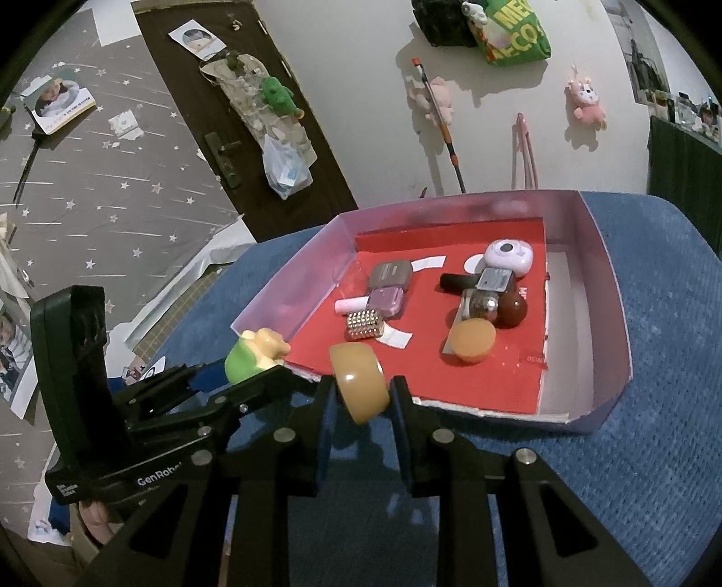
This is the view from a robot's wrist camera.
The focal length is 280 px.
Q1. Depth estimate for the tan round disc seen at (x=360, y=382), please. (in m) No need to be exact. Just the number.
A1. 0.11

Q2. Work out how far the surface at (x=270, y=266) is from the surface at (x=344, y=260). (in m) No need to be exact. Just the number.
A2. 0.22

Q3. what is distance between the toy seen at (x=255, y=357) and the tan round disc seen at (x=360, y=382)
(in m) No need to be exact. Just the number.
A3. 0.08

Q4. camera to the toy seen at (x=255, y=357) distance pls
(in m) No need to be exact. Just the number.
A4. 0.16

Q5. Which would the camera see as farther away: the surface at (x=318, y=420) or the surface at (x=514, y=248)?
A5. surface at (x=514, y=248)

